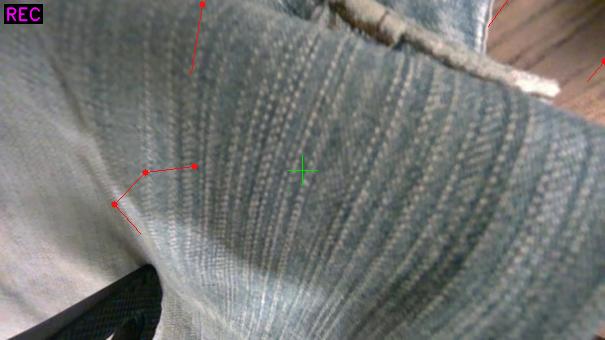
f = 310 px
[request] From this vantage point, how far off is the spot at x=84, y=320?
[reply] Approx. 6.3 centimetres.
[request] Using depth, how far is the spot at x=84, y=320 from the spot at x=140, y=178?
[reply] Approx. 3.2 centimetres.
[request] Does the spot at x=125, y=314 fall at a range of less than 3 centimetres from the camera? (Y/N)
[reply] N.
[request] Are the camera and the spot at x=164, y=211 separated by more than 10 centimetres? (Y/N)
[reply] N.
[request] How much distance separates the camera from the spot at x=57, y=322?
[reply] Approx. 6.1 centimetres.
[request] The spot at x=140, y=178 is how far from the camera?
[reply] Approx. 7.6 centimetres.
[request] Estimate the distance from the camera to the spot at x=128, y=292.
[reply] Approx. 7.8 centimetres.
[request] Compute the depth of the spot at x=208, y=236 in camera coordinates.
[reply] Approx. 7.8 centimetres.
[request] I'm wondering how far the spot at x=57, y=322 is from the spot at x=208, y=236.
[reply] Approx. 3.3 centimetres.
